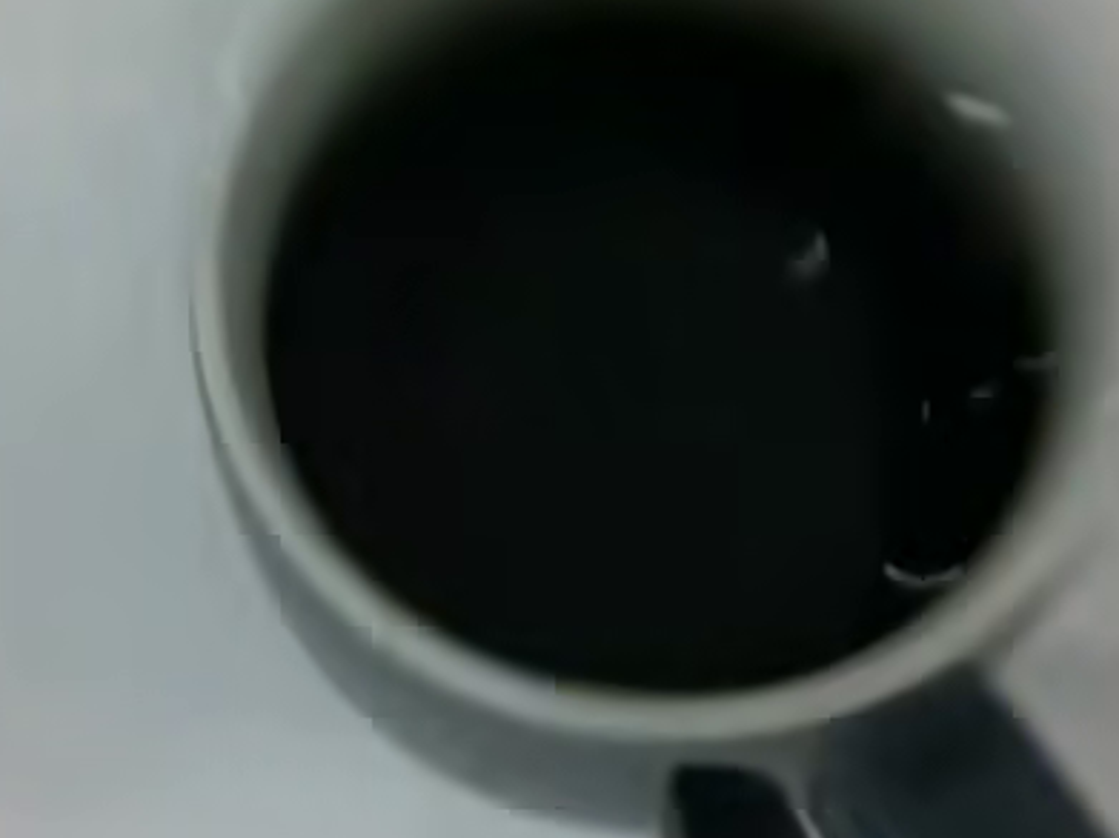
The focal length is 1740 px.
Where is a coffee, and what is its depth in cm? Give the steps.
Pixel: (662, 338)
Edge pixels: (273, 274), (1049, 389)
Size in pixels = sqrt((1049 - 273)^2 + (389 - 274)^2) = 784 px
Real size: about 10.9 cm
Distance from the camera = focal length * real size / size in pixels = 1740 * 10.9 / 784 = 24.2 cm
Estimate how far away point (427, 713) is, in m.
0.234
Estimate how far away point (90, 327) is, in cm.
25.3
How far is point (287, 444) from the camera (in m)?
0.246
